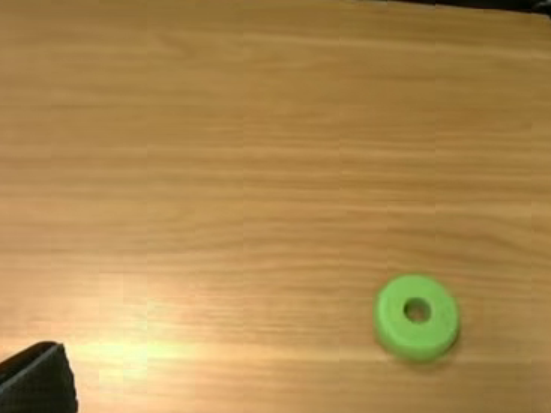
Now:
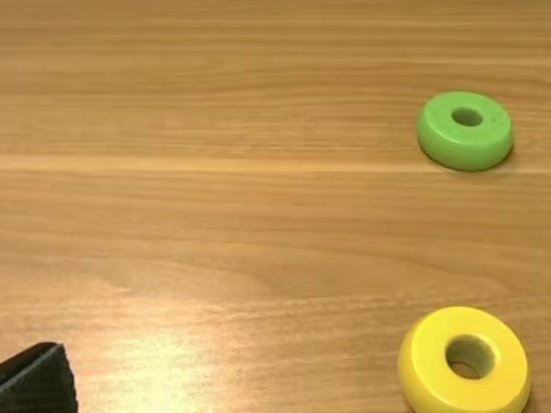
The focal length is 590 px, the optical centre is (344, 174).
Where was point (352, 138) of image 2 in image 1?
[311, 316]
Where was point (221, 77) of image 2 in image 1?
[192, 231]
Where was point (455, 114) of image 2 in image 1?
[407, 307]
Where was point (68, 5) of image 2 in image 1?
[42, 121]
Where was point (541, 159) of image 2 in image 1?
[481, 344]
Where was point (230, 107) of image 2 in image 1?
[200, 273]
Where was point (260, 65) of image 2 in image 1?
[230, 214]
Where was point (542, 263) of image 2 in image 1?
out of view
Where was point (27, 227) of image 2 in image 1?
out of view
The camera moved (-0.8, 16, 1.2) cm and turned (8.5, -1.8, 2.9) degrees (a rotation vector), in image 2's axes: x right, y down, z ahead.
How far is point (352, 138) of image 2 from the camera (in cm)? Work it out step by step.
Same point in image 1: (311, 316)
Lens distortion: small
Corrected for the turn = (311, 316) rotated by (-8.5, 1.8, -2.9) degrees = (338, 414)
Parallax in y = 414 − 138 = 276 px
Pixels from centre = 414 − 174 = 240 px
Depth = (focal length × move down − pixels from centre × move ahead) / parallax = (590 × 16 − 240 × 1.2) / 276 = (9440 − 288) / 276 = 9152 / 276 = 33.2 cm
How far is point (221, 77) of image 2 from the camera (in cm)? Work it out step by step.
Same point in image 1: (192, 231)
Lens distortion: small
Corrected for the turn = (192, 231) rotated by (-8.5, 1.8, -2.9) degrees = (213, 328)
Parallax in y = 328 − 77 = 251 px
Pixels from centre = 328 − 174 = 154 px
Depth = (focal length × move down − pixels from centre × move ahead) / parallax = (590 × 16 − 154 × 1.2) / 251 = (9440 − 184.8) / 251 = 9255.2 / 251 = 36.9 cm
